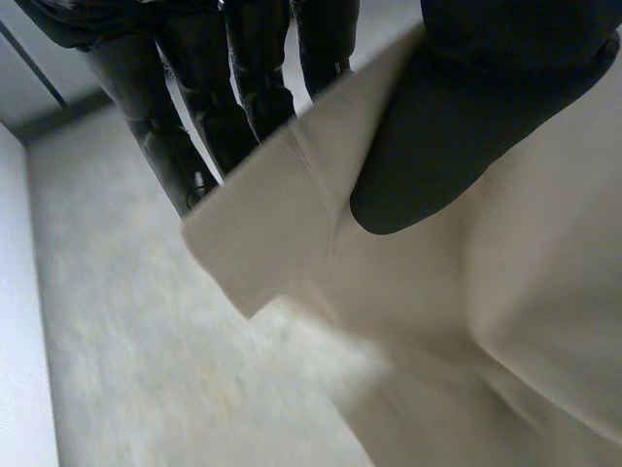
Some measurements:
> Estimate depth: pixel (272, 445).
513 mm
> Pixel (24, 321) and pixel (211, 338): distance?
351 mm
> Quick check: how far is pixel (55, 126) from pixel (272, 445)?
1048 mm
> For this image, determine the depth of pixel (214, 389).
575 mm
